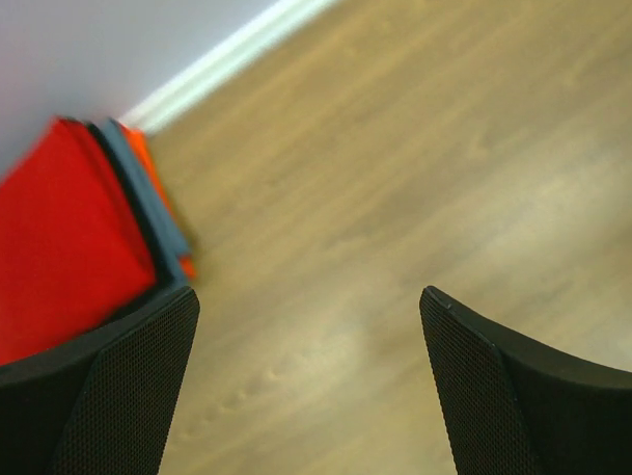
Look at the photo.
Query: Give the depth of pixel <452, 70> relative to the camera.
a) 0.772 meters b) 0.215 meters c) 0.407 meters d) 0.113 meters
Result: c
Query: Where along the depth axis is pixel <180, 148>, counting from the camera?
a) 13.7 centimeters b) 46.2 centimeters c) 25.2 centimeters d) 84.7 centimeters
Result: b
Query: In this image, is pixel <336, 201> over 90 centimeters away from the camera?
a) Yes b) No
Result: b
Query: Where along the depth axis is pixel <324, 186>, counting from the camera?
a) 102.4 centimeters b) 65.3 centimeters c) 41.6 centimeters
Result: c
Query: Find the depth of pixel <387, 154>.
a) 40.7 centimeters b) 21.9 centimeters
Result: a
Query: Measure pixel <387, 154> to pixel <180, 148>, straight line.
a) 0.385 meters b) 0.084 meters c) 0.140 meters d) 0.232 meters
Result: d
